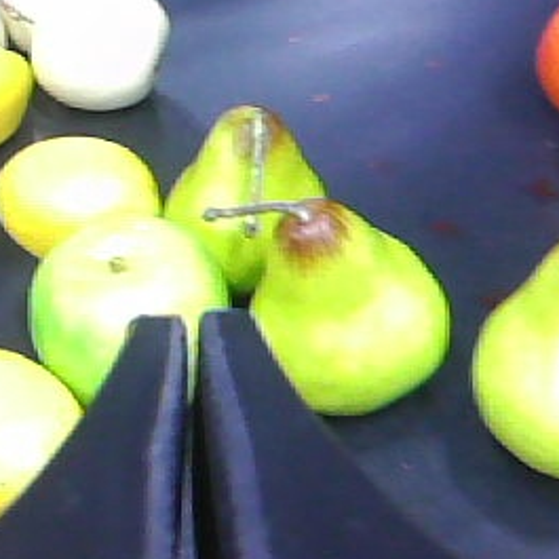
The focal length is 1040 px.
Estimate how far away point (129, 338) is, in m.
0.106
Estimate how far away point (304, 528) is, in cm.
7.4
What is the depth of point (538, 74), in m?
0.610
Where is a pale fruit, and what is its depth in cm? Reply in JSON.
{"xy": [68, 182], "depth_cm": 49.2}
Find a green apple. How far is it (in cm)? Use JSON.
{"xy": [119, 268], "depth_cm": 41.4}
